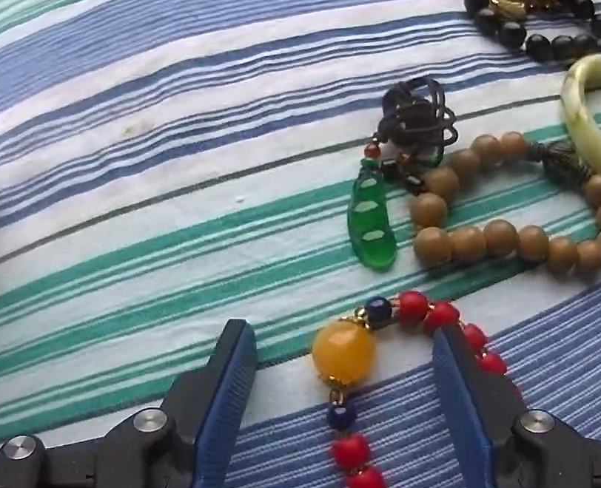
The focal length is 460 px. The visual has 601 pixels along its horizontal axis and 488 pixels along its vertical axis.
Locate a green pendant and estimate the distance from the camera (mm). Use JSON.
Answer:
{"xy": [371, 220], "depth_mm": 136}

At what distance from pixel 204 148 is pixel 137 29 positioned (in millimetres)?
80

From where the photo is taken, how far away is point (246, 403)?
119 millimetres

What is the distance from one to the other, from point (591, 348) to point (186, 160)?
147mm

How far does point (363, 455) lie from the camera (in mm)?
108

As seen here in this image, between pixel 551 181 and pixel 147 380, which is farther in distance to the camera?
pixel 551 181

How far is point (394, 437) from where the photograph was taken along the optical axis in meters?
0.114

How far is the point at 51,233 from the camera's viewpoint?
5.55 inches

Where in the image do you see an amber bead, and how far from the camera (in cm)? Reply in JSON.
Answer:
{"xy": [343, 357], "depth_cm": 11.2}

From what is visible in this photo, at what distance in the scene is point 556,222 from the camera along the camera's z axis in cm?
13.8

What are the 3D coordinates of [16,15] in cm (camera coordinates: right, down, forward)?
(-16.1, -12.2, 19.4)

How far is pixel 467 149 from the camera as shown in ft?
0.461

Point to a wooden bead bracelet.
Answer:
[517, 239]

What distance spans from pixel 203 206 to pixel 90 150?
5.3 centimetres

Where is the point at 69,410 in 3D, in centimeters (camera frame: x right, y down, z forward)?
(-7.0, 5.0, 11.8)

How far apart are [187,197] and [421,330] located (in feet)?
0.274

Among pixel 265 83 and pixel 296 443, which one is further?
pixel 265 83

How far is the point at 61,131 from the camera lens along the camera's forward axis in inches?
6.23

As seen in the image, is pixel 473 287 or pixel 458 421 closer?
pixel 458 421

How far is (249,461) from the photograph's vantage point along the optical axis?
113 mm

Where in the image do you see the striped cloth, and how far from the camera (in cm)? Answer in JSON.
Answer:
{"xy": [125, 187], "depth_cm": 14.7}
